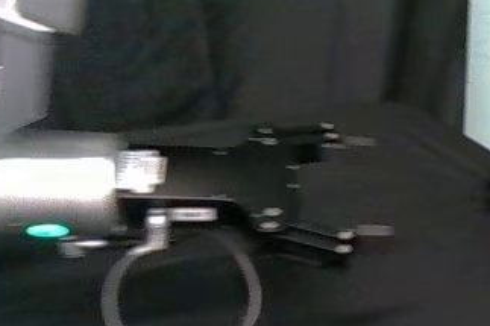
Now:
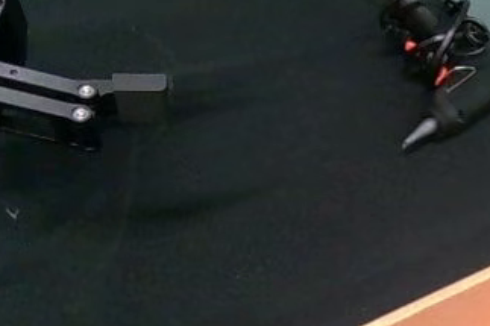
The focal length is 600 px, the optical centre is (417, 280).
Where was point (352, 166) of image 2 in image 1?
[475, 291]
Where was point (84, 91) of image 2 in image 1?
[343, 235]
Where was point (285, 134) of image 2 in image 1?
[423, 268]
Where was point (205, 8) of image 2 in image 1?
[350, 179]
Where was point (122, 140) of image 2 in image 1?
[308, 271]
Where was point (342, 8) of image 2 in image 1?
[449, 178]
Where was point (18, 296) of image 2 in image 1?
out of view
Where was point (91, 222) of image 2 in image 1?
[298, 325]
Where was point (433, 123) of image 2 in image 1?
out of view
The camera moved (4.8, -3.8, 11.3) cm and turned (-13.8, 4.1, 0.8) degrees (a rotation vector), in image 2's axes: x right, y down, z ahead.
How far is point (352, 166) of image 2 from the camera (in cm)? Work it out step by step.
Match in image 1: (475, 291)
Lens distortion: small
With the camera's turn undone = (475, 291) rotated by (13.8, -4.1, -0.8) degrees = (432, 144)
Parallax in x = 432 - 352 = 80 px
Pixels from centre = 432 - 417 = 15 px
Depth = (focal length × move right - pixels from centre × move ahead) / parallax = (600 × 4.8 - 15 × 11.3) / 80 = (2880 - 169.5) / 80 = 2710.5 / 80 = 33.9 cm
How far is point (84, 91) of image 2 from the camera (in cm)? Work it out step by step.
Match in image 1: (343, 235)
Lens distortion: small
With the camera's turn undone = (343, 235) rotated by (13.8, -4.1, -0.8) degrees = (292, 84)
Parallax in x = 292 - 84 = 208 px
Pixels from centre = 292 - 417 = -125 px
Depth = (focal length × move right - pixels from centre × move ahead) / parallax = (600 × 4.8 - (-125) × 11.3) / 208 = (2880 - (-1412.5)) / 208 = 4292.5 / 208 = 20.6 cm
